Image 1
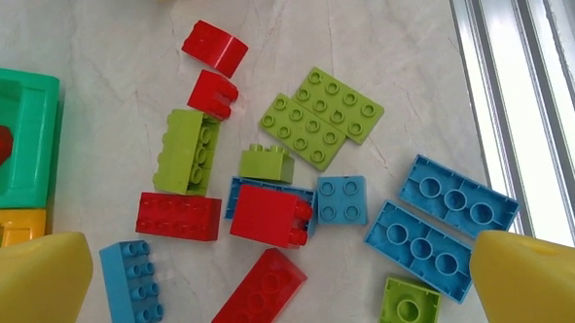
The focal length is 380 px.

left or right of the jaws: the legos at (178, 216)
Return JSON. {"result": "left"}
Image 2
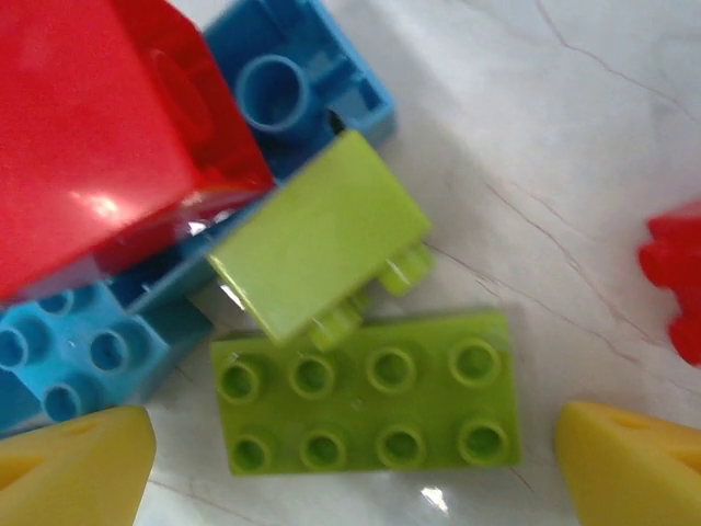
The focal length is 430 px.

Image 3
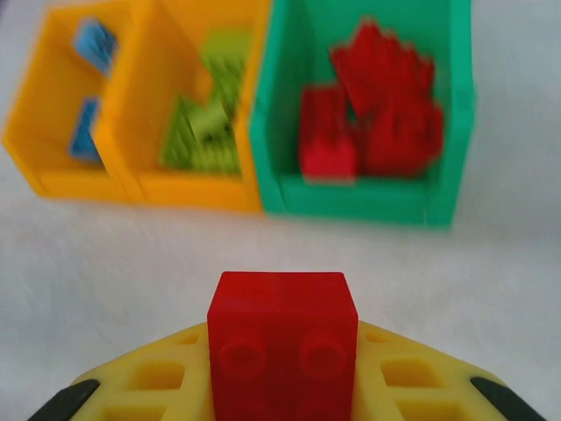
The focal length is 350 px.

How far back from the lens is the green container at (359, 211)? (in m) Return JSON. {"result_m": 0.218}
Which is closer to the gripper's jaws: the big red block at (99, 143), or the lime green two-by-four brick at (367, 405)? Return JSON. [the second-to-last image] {"result": "lime green two-by-four brick"}
